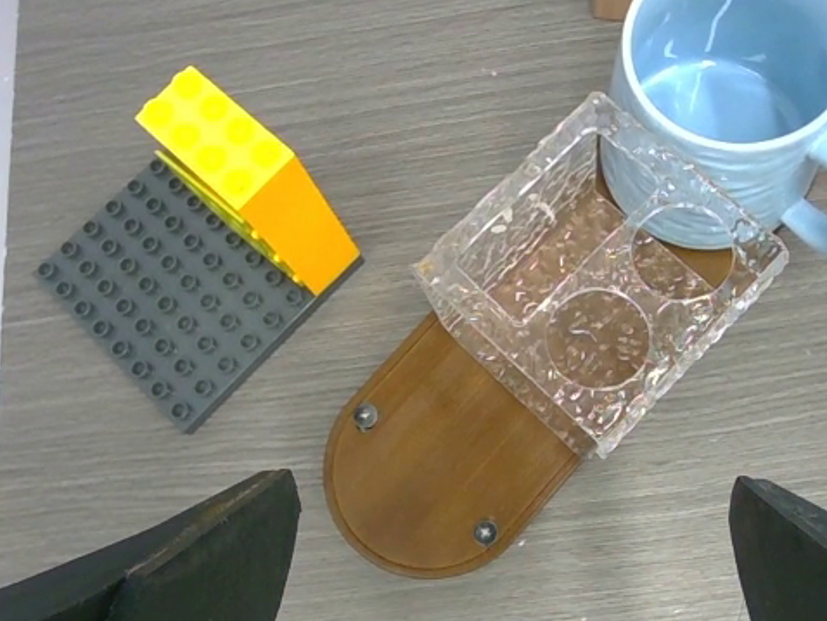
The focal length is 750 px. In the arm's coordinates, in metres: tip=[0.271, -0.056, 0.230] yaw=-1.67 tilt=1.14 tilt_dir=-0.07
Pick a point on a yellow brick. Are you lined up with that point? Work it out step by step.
Yellow brick: at (230, 153)
Spot straight below the gripper: (545, 552)
Offset right in the picture ≈ -0.119 m
Offset up in the picture ≈ 0.148 m
Picture right, in the arm's axes = (cos(yaw), sin(yaw)) = (cos(-1.67), sin(-1.67)) = (-0.099, -0.995)
Picture up, in the arm's axes = (-sin(yaw), cos(yaw)) = (0.995, -0.099)
Move = offset right · picture right + offset up · picture up = -0.119 · (-0.099, -0.995) + 0.148 · (0.995, -0.099) = (0.159, 0.104) m
Target = tip + move = (0.271, -0.056) + (0.159, 0.104) = (0.430, 0.048) m
Length of the move = √(0.159² + 0.104²) = 0.190 m
Lined up (within 0.02 m)? 0.190 ≥ 0.02, so no
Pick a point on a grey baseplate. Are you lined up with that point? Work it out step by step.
Grey baseplate: at (175, 294)
Spot straight below the gripper: (545, 552)
Offset right in the picture ≈ -0.192 m
Offset up in the picture ≈ 0.131 m
Picture right, in the arm's axes = (cos(yaw), sin(yaw)) = (cos(-1.67), sin(-1.67)) = (-0.099, -0.995)
Picture up, in the arm's axes = (-sin(yaw), cos(yaw)) = (0.995, -0.099)
Move = offset right · picture right + offset up · picture up = -0.192 · (-0.099, -0.995) + 0.131 · (0.995, -0.099) = (0.149, 0.178) m
Target = tip + move = (0.271, -0.056) + (0.149, 0.178) = (0.420, 0.122) m
Length of the move = √(0.149² + 0.178²) = 0.232 m
Lined up (within 0.02 m)? 0.232 ≥ 0.02, so no
